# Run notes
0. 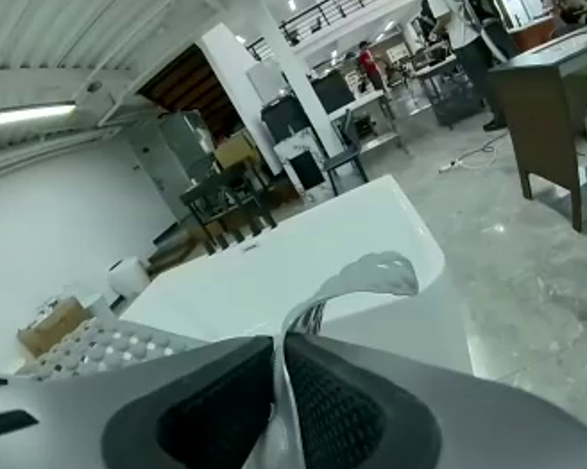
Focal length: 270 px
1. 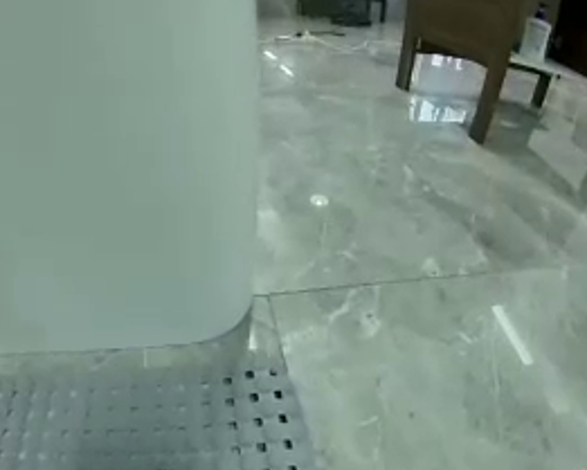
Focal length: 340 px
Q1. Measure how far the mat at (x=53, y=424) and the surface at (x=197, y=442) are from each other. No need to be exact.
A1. Approx. 0.2 m

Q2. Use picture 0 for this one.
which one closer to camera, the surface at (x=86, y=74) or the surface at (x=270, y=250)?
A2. The surface at (x=270, y=250)

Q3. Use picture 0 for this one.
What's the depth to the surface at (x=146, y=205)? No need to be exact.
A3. Approx. 4.7 m

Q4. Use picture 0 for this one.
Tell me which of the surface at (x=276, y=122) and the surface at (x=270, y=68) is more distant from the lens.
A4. The surface at (x=270, y=68)

